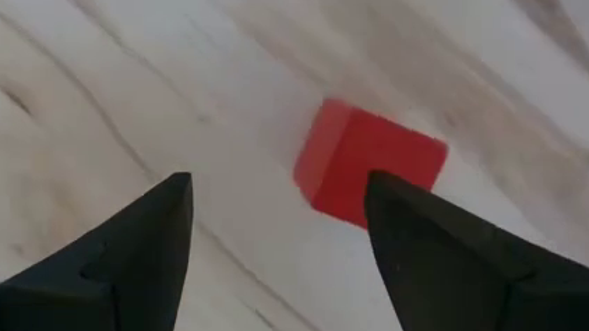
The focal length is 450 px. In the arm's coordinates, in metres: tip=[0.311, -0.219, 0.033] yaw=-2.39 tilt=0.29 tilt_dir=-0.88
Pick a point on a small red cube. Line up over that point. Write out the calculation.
Small red cube: pixel (359, 144)
Spot straight below the gripper: (270, 165)
Gap right in the image ≈ 0.020 m
Gap up in the image ≈ 0.010 m
Image right, in the arm's axes = (cos(yaw), sin(yaw)) = (cos(-2.39), sin(-2.39)) = (-0.731, -0.683)
Image up, in the arm's axes = (-sin(yaw), cos(yaw)) = (0.683, -0.731)
Move = gap right × image right + gap up × image up = 0.020 × (-0.731, -0.683) + 0.010 × (0.683, -0.731) = (-0.008, -0.021) m
Target = tip + move = (0.311, -0.219) + (-0.008, -0.021) = (0.303, -0.240) m
Distance to move = √((-0.008)² + (-0.021)²) = 0.022 m
Lined up already (within 0.02 m)? 0.022 ≥ 0.02, so no
